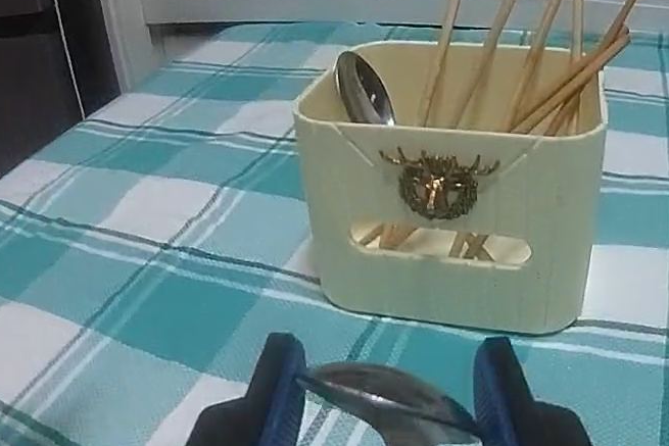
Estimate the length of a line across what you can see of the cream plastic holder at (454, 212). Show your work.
True size: about 15.1 cm
Edges: (302, 165), (597, 199)
Size in pixels = sqrt((597 - 302)^2 + (199 - 165)^2) = 297 px
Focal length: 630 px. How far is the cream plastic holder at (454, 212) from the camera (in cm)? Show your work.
Depth = focal length * true size / size in pixels = 630 * 15.1 / 297 = 32.0 cm
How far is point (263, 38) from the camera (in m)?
0.835
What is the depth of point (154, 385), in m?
0.321
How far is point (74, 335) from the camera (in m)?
0.357
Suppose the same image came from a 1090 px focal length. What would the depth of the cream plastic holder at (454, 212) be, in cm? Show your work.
Depth = focal length * true size / size in pixels = 1090 * 15.1 / 297 = 55.4 cm
